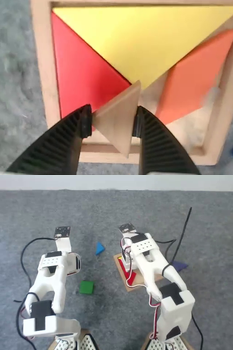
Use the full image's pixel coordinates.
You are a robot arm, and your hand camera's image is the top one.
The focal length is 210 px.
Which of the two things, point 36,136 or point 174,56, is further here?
point 36,136

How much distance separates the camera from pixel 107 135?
115 millimetres

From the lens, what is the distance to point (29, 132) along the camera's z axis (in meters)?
0.154

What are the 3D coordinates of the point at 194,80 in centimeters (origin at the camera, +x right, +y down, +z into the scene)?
(4.8, -0.5, 12.7)

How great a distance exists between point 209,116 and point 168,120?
0.097 ft

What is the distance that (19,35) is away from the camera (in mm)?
122

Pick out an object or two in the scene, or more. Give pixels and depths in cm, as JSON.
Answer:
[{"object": "yellow triangle", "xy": [143, 34], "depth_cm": 11.3}, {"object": "orange parallelogram", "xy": [194, 77], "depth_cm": 12.6}, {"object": "red triangle", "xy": [77, 82], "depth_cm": 12.7}, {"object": "pale wooden triangle", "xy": [118, 121], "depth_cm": 11.3}, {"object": "square wooden tray", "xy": [41, 38], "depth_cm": 11.3}]

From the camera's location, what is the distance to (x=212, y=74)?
12.6 cm

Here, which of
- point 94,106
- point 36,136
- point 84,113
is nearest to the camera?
point 84,113

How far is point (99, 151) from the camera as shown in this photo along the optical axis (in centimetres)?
15.1

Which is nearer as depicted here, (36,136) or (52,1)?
(52,1)

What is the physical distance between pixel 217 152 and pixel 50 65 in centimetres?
12.9

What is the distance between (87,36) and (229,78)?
88mm

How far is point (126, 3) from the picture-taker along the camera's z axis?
0.348 feet

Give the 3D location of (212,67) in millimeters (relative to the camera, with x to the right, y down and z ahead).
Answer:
(57, -12, 124)

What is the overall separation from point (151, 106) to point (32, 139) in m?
0.093

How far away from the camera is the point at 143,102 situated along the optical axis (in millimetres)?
142

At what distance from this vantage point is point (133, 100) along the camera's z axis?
111mm
